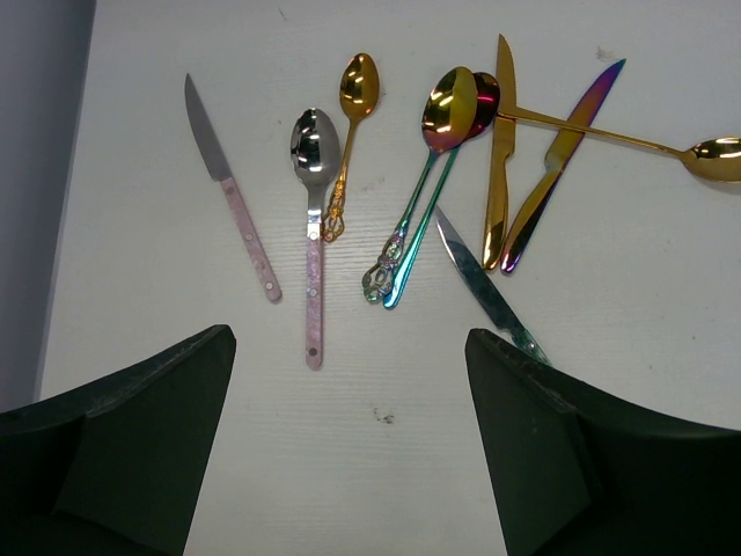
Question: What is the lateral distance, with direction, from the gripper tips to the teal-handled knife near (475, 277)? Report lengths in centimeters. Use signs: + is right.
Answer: 8.9

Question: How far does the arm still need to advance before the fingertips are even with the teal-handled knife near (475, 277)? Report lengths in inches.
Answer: 5.7

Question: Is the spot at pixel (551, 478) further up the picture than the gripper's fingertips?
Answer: no

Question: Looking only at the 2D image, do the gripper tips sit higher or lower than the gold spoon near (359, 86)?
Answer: lower

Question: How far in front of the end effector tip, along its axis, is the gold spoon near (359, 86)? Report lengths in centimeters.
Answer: 28.7

